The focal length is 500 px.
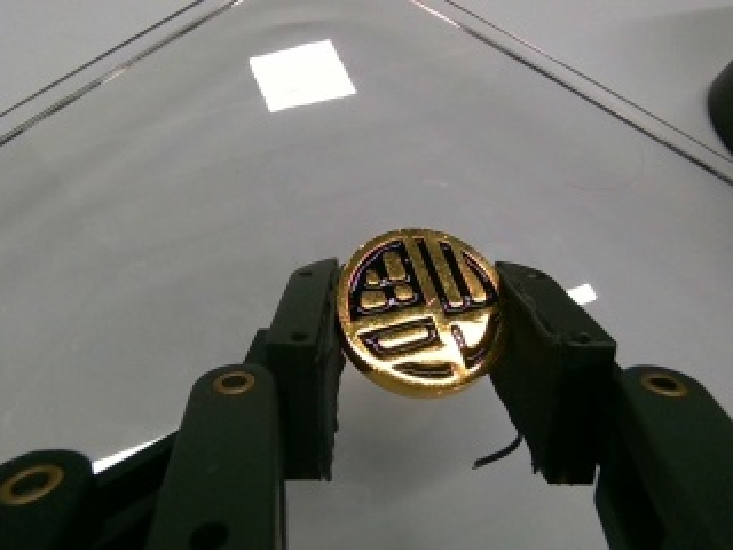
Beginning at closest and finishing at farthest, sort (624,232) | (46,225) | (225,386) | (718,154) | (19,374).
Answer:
1. (225,386)
2. (19,374)
3. (46,225)
4. (624,232)
5. (718,154)

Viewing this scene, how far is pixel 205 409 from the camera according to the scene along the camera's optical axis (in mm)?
64

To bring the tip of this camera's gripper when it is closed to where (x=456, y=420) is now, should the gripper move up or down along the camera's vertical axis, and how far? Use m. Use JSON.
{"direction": "down", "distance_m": 0.034}

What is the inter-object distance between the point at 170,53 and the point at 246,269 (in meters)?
0.099

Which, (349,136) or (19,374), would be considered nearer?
(19,374)

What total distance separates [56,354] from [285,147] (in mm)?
96

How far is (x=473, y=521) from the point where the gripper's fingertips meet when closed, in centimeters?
6.1

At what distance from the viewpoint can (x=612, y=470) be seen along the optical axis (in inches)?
2.73

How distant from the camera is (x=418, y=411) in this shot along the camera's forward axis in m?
0.141

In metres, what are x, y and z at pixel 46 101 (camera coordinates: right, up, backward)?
(-0.111, 0.060, -0.174)

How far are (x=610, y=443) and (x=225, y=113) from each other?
0.532 feet

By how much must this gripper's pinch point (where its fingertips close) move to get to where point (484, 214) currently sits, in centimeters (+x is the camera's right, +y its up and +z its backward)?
(3.0, 2.9, -6.1)

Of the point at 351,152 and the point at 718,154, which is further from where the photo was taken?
the point at 718,154

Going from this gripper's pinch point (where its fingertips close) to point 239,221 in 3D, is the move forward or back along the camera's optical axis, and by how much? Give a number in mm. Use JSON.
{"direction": "forward", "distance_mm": 47}

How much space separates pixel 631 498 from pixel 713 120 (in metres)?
0.213

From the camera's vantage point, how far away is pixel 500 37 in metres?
0.222

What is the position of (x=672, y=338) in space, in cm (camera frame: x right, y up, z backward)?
(10.1, -2.1, -16.1)

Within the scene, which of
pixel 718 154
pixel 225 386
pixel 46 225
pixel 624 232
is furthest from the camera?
pixel 718 154

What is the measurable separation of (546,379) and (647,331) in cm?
10.7

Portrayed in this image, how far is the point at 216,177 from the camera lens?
6.58 inches

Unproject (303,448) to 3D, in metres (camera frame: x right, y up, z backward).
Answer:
(-0.010, -0.027, -0.076)

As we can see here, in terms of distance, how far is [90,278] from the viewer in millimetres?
146

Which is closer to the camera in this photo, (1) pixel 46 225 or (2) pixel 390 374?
(2) pixel 390 374

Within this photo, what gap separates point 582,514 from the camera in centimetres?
13.2

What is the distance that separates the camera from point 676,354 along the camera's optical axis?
0.159 m

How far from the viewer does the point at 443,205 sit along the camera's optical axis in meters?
0.174

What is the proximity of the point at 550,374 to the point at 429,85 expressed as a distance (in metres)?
0.156
